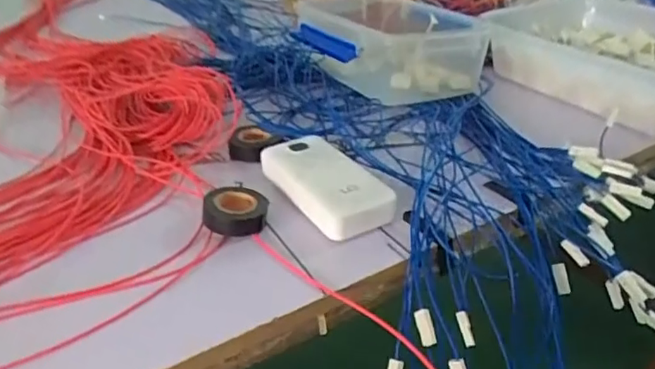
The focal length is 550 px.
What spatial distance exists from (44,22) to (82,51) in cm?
17.8

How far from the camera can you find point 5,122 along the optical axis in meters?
0.636

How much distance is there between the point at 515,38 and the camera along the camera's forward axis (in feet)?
2.319

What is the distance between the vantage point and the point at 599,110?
2.013 feet

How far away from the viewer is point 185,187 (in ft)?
1.715

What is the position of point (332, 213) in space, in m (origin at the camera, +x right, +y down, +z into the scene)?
(0.004, 0.024, 0.448)

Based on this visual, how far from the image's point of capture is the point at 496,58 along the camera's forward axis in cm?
71.7

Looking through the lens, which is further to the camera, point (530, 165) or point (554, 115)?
point (554, 115)

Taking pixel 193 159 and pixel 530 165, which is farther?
pixel 193 159

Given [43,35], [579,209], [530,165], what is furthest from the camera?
[43,35]

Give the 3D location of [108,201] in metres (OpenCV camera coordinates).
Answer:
(-0.201, 0.016, 0.506)

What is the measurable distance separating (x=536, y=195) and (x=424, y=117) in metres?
0.160

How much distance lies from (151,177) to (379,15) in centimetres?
50.8

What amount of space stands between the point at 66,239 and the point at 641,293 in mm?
475

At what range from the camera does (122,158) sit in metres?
0.543

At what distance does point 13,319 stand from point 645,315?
516 mm

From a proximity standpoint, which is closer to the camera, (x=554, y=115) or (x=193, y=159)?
(x=193, y=159)

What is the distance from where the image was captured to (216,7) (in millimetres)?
1066

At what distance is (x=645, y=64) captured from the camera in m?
0.663

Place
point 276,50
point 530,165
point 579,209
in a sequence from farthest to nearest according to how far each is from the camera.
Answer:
point 276,50 > point 530,165 > point 579,209

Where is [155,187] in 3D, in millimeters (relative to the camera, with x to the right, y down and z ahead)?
(-165, 3, 528)

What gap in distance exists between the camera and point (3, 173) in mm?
567

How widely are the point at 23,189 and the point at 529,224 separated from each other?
47.8 centimetres
